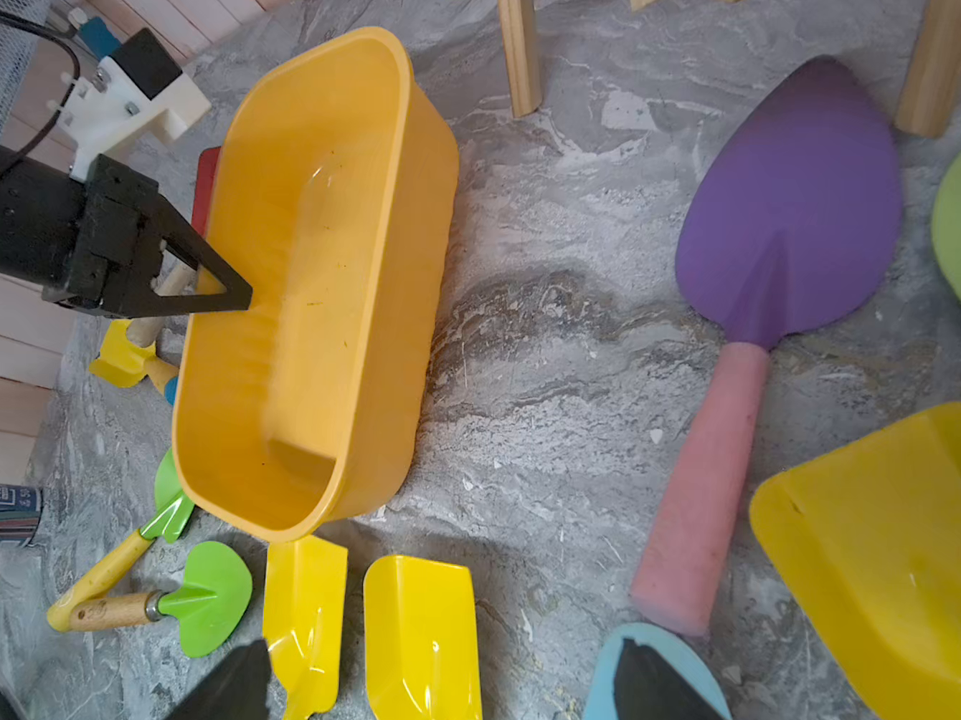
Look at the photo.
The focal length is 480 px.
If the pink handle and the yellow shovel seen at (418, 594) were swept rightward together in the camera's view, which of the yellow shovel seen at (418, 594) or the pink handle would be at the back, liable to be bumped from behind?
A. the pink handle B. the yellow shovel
B
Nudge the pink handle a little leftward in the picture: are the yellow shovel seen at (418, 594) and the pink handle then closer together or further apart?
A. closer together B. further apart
A
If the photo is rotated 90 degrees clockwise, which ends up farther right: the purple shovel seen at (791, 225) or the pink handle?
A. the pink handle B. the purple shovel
B
